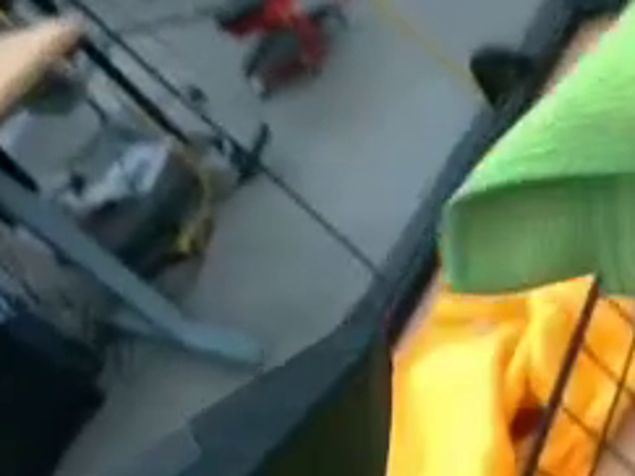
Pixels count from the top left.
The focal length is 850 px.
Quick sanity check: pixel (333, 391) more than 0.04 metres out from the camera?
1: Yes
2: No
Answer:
1
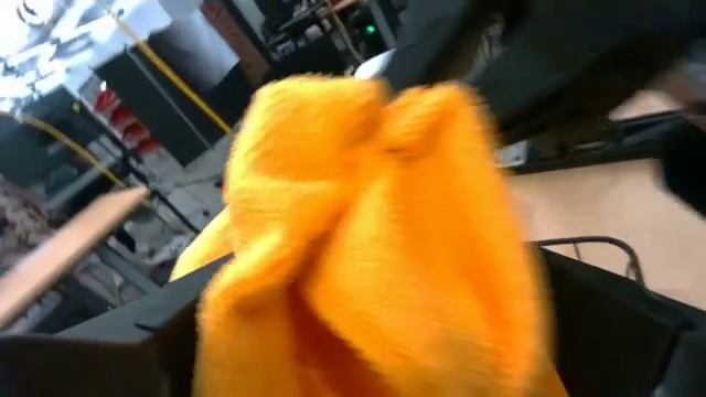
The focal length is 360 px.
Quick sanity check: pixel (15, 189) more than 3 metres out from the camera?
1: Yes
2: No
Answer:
2
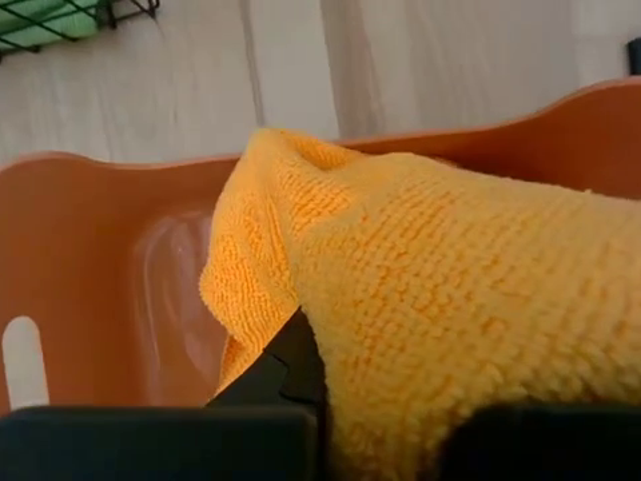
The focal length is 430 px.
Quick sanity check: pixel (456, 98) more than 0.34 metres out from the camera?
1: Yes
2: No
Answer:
2
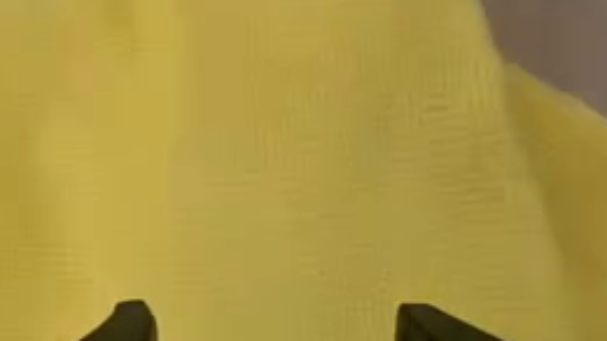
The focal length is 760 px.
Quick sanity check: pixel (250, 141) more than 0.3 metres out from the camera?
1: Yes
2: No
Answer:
2
